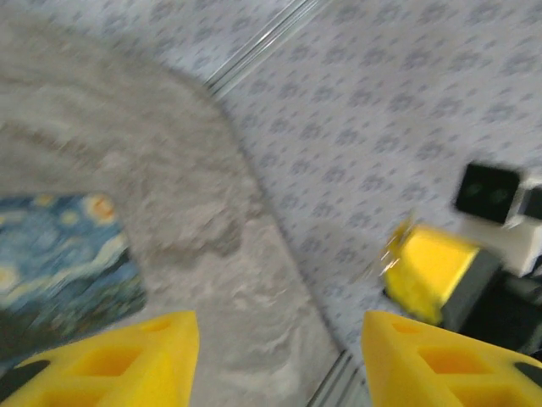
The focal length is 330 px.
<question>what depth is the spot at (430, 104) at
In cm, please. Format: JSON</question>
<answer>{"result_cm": 61.7}</answer>
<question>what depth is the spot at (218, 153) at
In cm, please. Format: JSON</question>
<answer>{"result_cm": 72.0}</answer>
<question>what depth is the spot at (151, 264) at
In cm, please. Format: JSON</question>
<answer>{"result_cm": 44.8}</answer>
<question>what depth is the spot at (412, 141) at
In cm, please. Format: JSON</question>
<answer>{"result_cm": 63.4}</answer>
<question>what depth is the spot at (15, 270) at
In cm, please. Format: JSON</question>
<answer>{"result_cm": 25.2}</answer>
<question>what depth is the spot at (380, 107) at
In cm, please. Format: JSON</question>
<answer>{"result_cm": 65.7}</answer>
